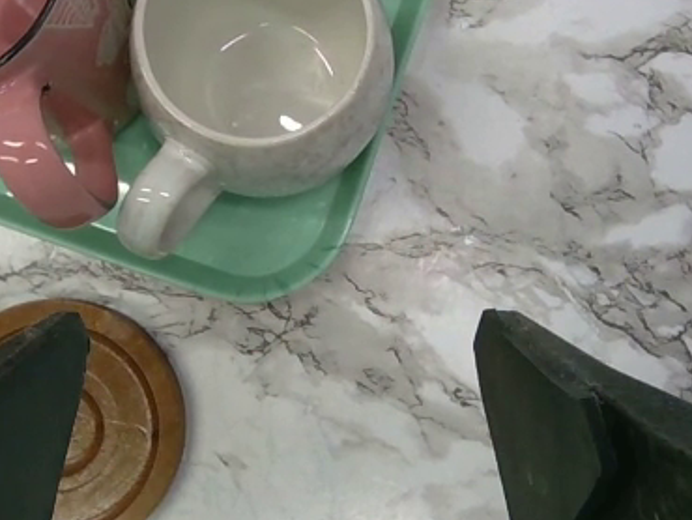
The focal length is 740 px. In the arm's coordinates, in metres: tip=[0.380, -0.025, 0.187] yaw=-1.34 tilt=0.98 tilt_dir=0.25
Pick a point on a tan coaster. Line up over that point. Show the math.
Tan coaster: at (129, 427)
Spot straight below the gripper: (305, 315)
Offset right in the image ~ -0.075 m
Offset up in the image ~ -0.046 m
Image right, in the arm's axes = (cos(yaw), sin(yaw)) = (cos(-1.34), sin(-1.34)) = (0.229, -0.973)
Image up, in the arm's axes = (-sin(yaw), cos(yaw)) = (0.973, 0.229)
Move = offset right * image right + offset up * image up = -0.075 * (0.229, -0.973) + (-0.046) * (0.973, 0.229) = (-0.062, 0.062) m
New position = tip + move = (0.380, -0.025) + (-0.062, 0.062) = (0.318, 0.037) m
Distance to move = sqrt((-0.062)**2 + 0.062**2) = 0.088 m
Lined up already (within 0.02 m)? 0.088 >= 0.02, so no
